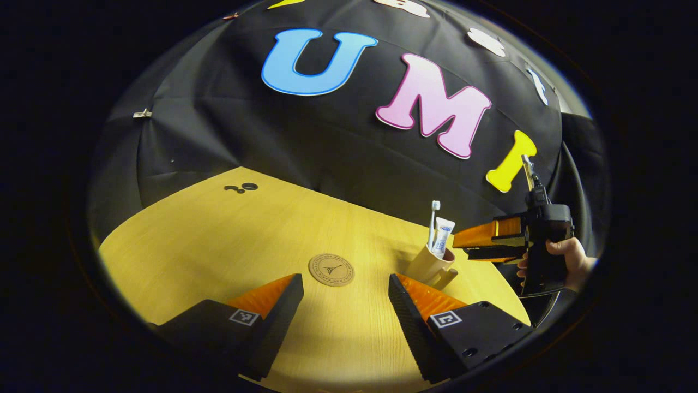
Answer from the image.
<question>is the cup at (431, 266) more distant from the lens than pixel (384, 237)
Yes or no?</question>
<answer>no</answer>
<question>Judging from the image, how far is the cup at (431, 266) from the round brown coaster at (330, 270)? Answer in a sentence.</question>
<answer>Going straight from the cup at (431, 266) to the round brown coaster at (330, 270) covers 19.4 cm.</answer>
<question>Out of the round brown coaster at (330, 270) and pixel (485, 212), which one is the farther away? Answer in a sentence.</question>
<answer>Comparing how far the round brown coaster at (330, 270) and pixel (485, 212) are from the camera, the farther is pixel (485, 212).</answer>
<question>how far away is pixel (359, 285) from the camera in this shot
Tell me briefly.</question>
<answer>In camera coordinates, pixel (359, 285) has a depth of 28.4 cm.</answer>
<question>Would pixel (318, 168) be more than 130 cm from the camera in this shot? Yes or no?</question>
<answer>no</answer>
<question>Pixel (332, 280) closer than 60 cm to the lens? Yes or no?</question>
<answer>yes</answer>
